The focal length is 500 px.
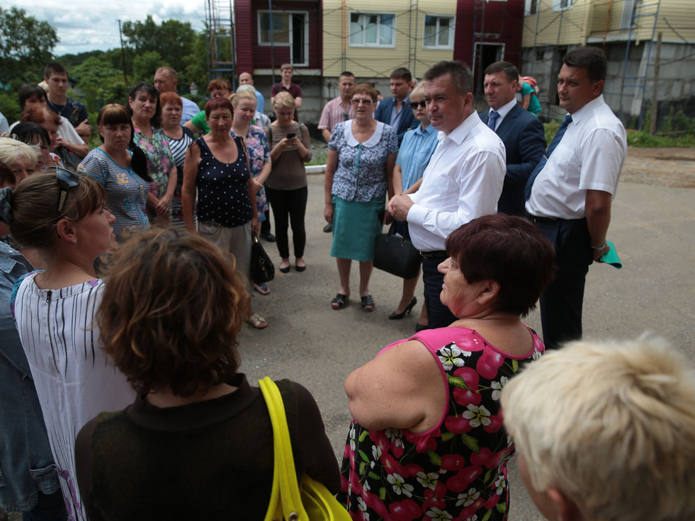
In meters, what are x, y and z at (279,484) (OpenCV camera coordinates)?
(-0.15, 0.50, 1.11)

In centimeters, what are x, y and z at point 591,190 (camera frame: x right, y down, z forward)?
(138, -39, 282)

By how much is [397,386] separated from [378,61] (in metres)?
21.6

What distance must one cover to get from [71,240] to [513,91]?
3562mm

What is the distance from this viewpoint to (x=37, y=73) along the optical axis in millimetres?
42451

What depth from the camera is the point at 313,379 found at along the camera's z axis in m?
3.58

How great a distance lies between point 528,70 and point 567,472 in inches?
969

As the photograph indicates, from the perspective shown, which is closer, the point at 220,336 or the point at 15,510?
the point at 220,336

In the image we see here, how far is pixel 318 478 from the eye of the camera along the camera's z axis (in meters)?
1.27

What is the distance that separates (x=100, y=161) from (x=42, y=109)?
1.28m

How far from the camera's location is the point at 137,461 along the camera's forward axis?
1.05 metres

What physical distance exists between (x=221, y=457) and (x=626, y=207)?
8.35 m

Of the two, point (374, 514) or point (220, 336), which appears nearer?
point (220, 336)

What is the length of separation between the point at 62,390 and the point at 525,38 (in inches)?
975

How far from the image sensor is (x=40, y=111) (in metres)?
4.25

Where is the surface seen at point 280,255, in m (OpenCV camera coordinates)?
(-0.75, -0.05, 5.60)

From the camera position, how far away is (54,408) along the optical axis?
62.2 inches

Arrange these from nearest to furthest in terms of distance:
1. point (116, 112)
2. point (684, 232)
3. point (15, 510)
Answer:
point (15, 510) < point (116, 112) < point (684, 232)

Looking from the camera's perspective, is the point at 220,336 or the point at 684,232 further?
the point at 684,232

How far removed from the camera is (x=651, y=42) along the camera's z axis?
52.8 feet

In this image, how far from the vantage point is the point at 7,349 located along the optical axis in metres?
1.72

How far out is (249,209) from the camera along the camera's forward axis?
419 centimetres

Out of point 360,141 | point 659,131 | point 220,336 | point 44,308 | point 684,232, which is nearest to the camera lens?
point 220,336
